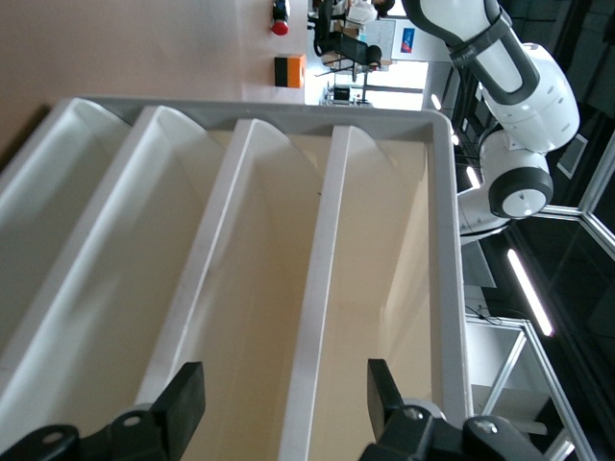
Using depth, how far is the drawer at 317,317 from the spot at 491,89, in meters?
Best guess: 0.511 m.
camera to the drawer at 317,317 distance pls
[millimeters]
It's about 180 mm away.
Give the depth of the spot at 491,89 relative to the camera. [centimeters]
The camera is 54.0 cm from the spot at 491,89.
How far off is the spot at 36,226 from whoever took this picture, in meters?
Its depth is about 0.239 m.
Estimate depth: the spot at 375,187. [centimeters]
Depth: 28.1 cm.
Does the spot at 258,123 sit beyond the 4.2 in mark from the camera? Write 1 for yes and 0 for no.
1
